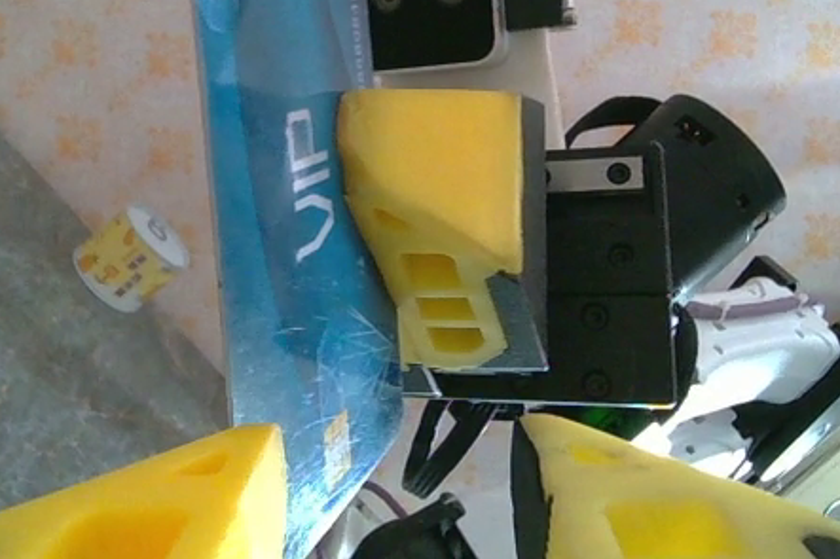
Prompt: After going 0.01 m forward, am I still short of the blue credit card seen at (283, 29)?
Response: yes

Prompt: How big a vertical shift, in the tool frame, aims the gripper at the blue credit card?
Response: up by 0.047 m

Prompt: Would you say the blue credit card is left or right of the gripper?
Response: left

